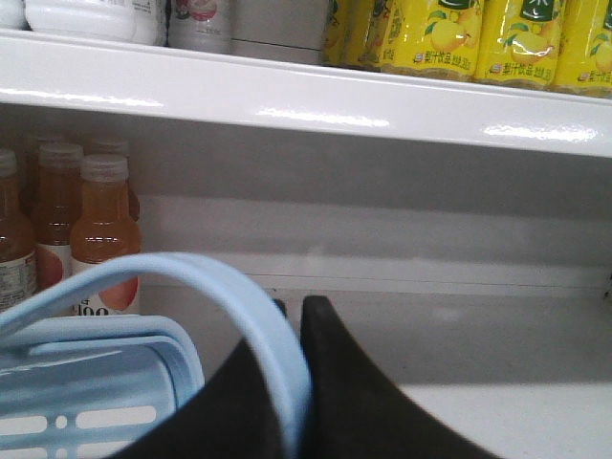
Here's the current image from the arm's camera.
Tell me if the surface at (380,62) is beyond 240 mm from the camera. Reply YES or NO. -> YES
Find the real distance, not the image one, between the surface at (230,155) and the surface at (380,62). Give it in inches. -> 12.8 in
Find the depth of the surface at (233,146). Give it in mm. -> 589 mm
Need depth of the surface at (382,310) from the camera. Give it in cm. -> 64.0 cm
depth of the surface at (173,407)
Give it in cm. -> 23.7 cm
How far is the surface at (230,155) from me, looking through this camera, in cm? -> 59.3 cm
